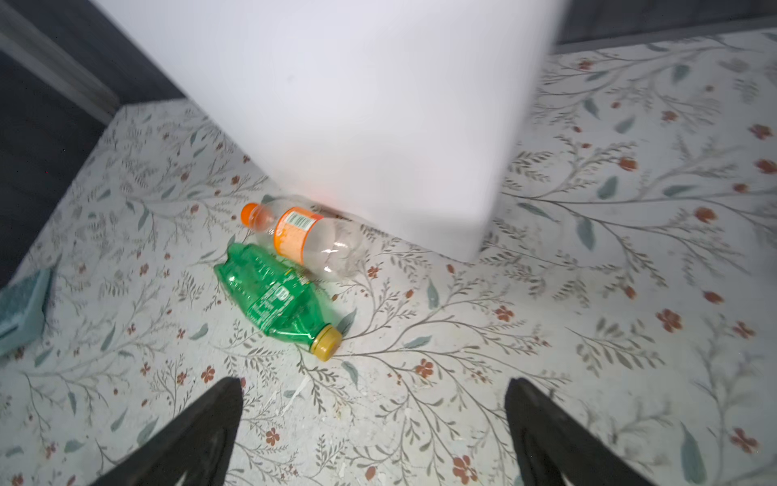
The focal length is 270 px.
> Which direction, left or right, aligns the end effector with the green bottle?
left
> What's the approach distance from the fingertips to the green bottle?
approx. 16.7 centimeters
